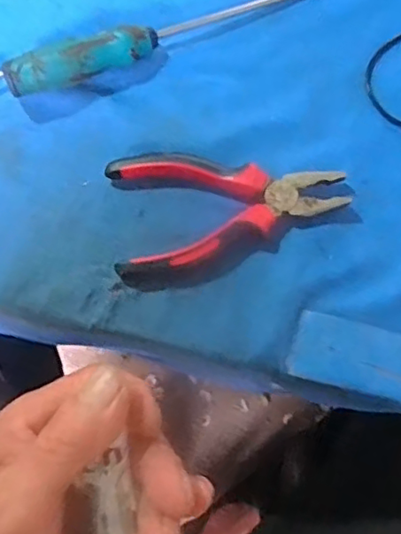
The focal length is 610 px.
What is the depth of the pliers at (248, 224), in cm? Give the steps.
Edge pixels: (115, 271), (345, 174)
Physical span parallel to the image plane ~ 16.5 cm
Span in the image = sqrt((345 - 115)**2 + (271 - 174)**2) = 250 px
Distance from the camera = focal length * physical span / span in the image = 610 * 16.5 / 250 = 40.3 cm
